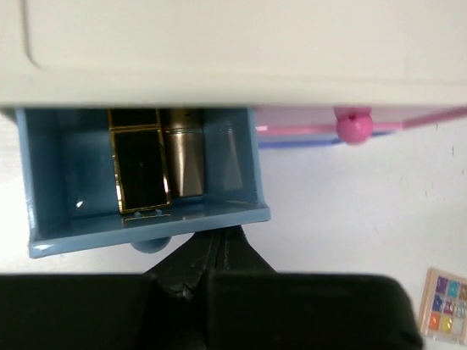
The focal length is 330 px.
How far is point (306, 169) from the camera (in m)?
0.306
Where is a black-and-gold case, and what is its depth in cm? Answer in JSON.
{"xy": [138, 169], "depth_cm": 13.4}
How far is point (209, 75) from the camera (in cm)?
10.6
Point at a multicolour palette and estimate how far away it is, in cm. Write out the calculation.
Location: (448, 305)
Edges: (441, 340), (454, 274)
Apparent span = sqrt((454 - 441)**2 + (340 - 274)**2) = 67 px
Actual span ~ 7.2 cm
Distance = focal length * actual span / apparent span = 330 * 7.2 / 67 = 35.5 cm
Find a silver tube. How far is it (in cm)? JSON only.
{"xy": [186, 161], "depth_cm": 14.5}
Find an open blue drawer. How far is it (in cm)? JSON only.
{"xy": [58, 191], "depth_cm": 12.6}
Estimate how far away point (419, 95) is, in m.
0.139
